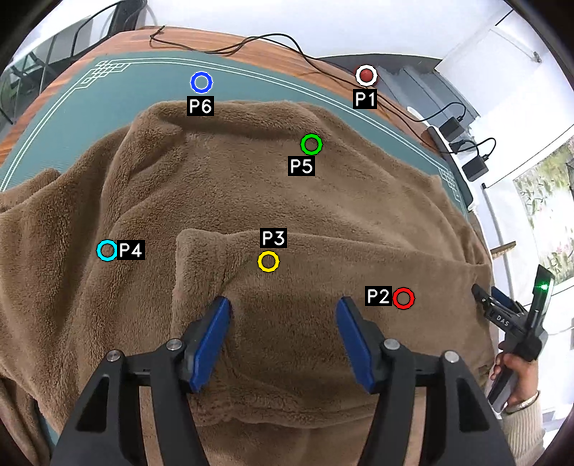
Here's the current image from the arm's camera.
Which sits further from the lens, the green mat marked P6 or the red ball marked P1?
The red ball is farther.
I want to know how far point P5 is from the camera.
Roughly 18.0cm.
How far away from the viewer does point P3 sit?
Depth: 12.2cm.
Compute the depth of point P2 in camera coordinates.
I'd estimate 15.6cm.
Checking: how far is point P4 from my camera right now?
Its depth is about 9.5cm.
